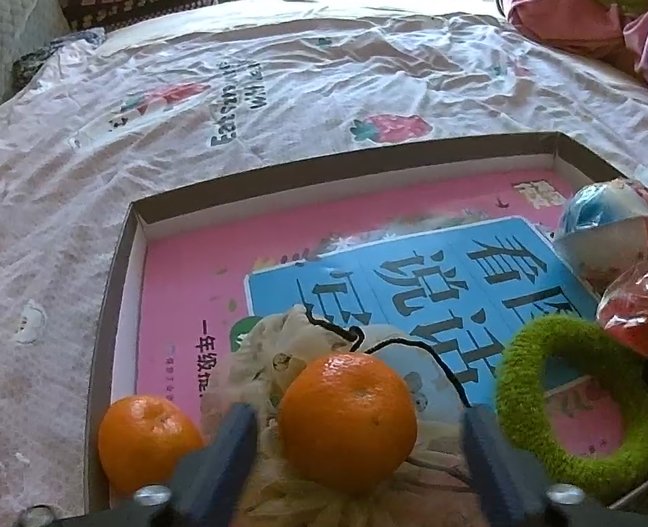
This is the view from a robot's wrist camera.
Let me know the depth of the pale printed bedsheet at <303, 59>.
0.515 metres
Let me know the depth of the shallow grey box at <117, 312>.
0.177 metres
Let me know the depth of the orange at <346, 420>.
0.104 metres
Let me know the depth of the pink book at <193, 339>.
0.188 metres
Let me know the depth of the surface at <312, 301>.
0.198 metres
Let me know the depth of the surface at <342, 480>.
0.104 metres
